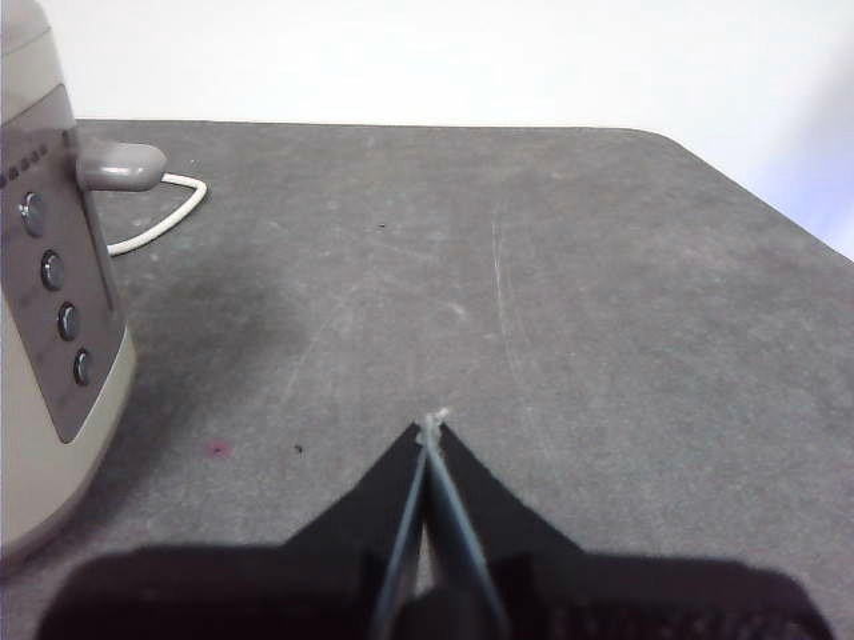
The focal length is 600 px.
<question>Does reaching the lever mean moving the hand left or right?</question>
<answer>left</answer>
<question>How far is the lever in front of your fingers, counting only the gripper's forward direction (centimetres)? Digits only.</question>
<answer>11.4</answer>
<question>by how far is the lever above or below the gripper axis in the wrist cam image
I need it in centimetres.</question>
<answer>up by 4.4</answer>
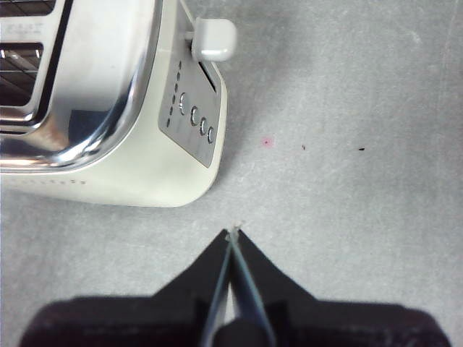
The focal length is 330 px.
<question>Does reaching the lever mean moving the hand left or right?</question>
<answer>left</answer>
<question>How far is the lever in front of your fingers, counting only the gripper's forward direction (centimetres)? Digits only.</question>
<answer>11.2</answer>
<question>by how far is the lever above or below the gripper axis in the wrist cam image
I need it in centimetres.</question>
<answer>up by 7.6</answer>
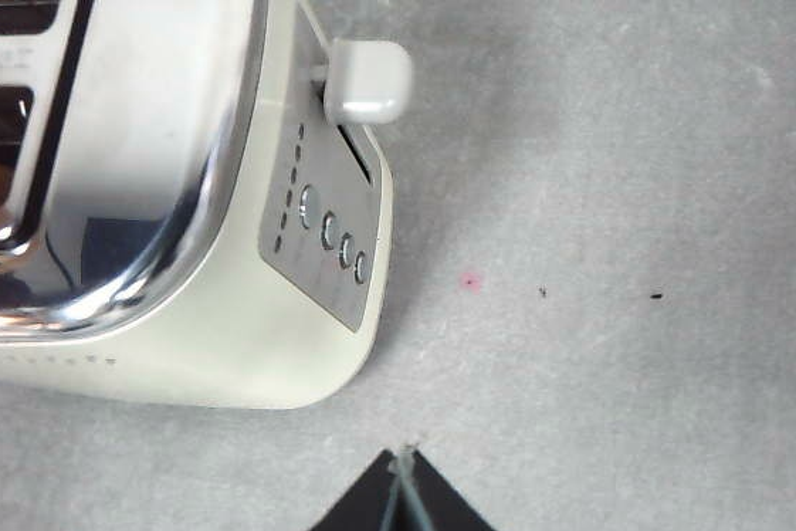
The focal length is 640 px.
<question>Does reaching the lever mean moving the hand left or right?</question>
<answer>left</answer>
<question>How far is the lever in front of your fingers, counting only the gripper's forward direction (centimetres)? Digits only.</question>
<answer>11.3</answer>
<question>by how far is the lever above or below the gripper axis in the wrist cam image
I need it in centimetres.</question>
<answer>up by 7.5</answer>
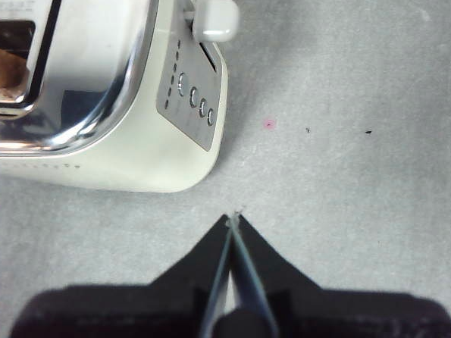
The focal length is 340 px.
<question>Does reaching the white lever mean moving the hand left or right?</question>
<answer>left</answer>
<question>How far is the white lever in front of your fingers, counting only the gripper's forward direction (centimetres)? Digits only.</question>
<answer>11.3</answer>
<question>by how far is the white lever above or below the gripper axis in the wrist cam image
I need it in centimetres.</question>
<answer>up by 7.5</answer>
